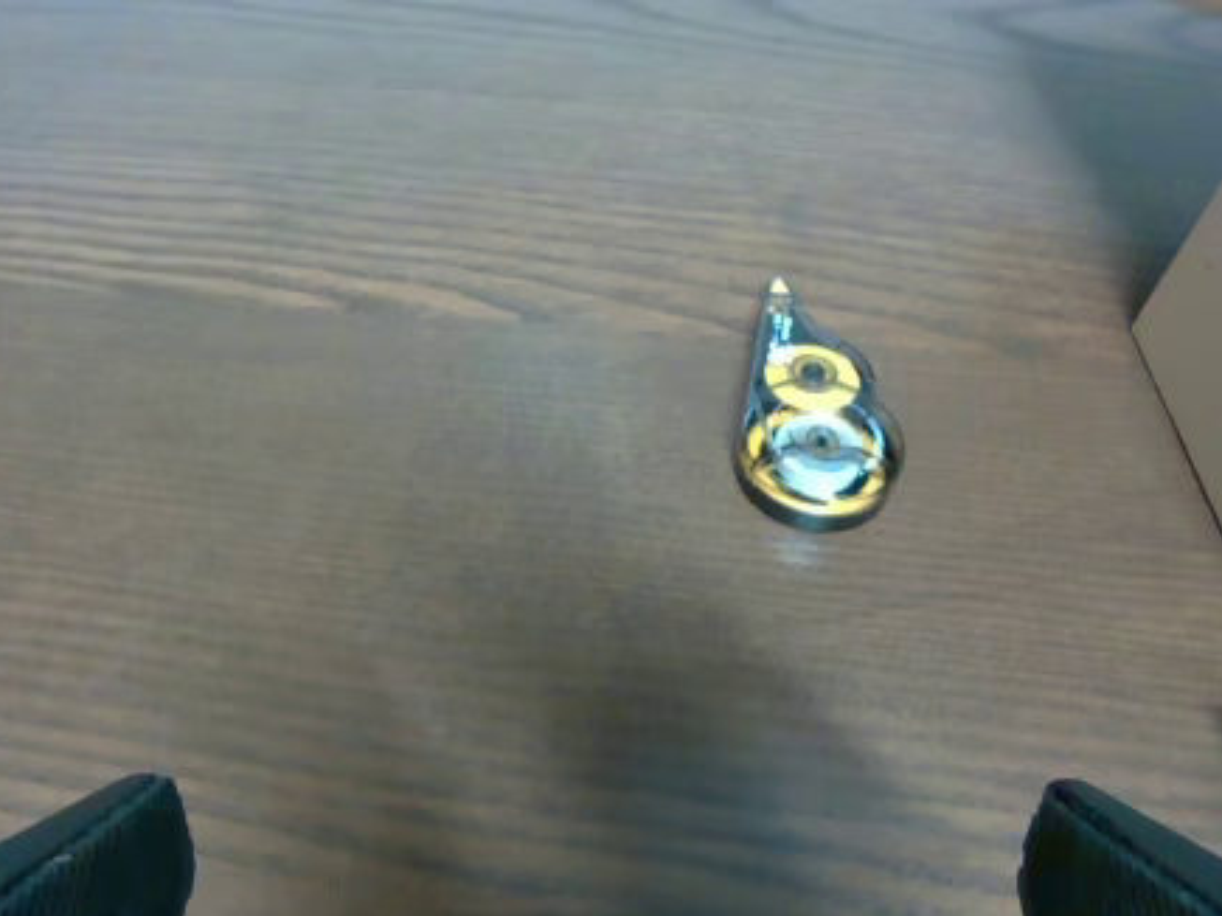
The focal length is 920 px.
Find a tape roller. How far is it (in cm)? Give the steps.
Position in the image: (821, 445)
Opposite edges: (747, 395), (894, 423)
Size in the image = √((894 − 747)² + (423 − 395)²) = 150 px
Actual size ≈ 4.3 cm
Depth = focal length × actual size / size in the image = 920 × 4.3 / 150 = 26.4 cm
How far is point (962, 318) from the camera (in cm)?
31.1
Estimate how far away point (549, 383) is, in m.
0.287
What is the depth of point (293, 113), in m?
0.375
